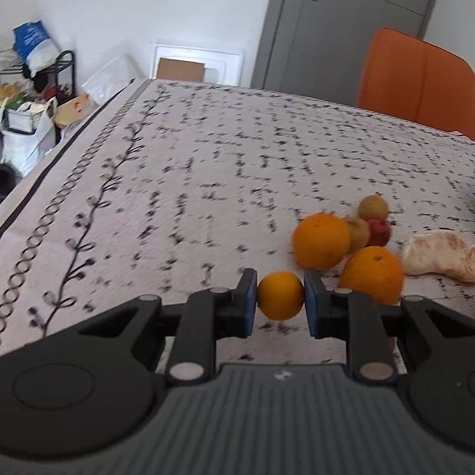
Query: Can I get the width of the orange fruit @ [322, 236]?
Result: 1.5 in.
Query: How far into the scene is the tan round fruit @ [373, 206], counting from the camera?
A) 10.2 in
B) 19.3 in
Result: A)
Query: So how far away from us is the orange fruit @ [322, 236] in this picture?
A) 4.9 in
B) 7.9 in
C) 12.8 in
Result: B)
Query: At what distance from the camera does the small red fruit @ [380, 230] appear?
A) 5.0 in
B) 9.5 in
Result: B)
